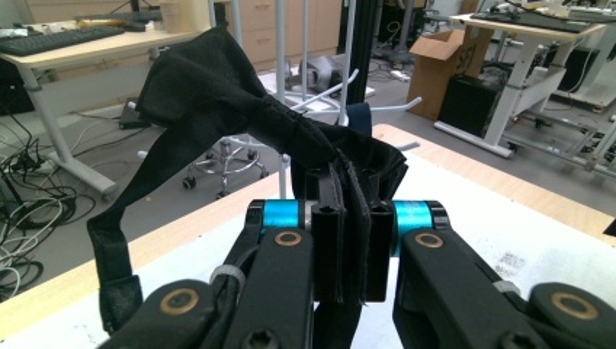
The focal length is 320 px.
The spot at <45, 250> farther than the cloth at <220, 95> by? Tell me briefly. The front-to-back separation from the cloth at <220, 95> back to the spot at <45, 250> is 1102 mm.
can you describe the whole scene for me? A robot gripper is pinching black fabric above a table with a white top surface and wooden edges, and a white rack with prongs stands behind it. The background looks like a lab or workshop with desks, a cardboard box and a grey floor. Loose cables are tangled on the floor at the left.
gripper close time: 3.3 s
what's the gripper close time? 3.3 s
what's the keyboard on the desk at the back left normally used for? Typing on a computer
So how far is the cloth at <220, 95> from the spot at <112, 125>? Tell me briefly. The 3D distance between the cloth at <220, 95> and the spot at <112, 125> comes to 2301 mm.
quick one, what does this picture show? A black robot gripper with blue-green parts is holding a piece of black fabric over a table, with a white wire rack behind it.
